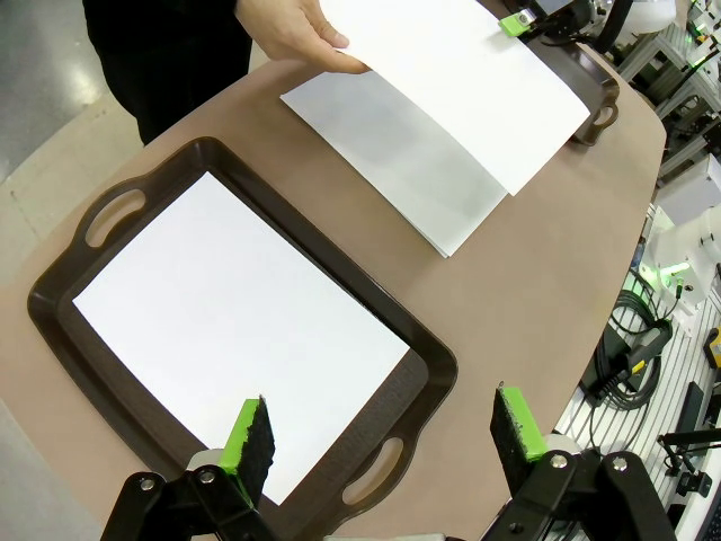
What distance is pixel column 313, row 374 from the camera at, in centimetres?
Pixel column 313, row 374 sits about 39.4 centimetres away.
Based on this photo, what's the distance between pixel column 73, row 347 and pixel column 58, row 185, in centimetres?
I get 134.0 centimetres.
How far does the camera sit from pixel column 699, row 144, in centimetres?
Pixel column 699, row 144 sits about 152.1 centimetres away.
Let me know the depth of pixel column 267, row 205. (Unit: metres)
0.426 metres from the camera.
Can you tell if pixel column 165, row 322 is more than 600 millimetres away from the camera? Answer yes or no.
No.
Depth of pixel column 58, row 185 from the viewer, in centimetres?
Maybe 125.6 centimetres.
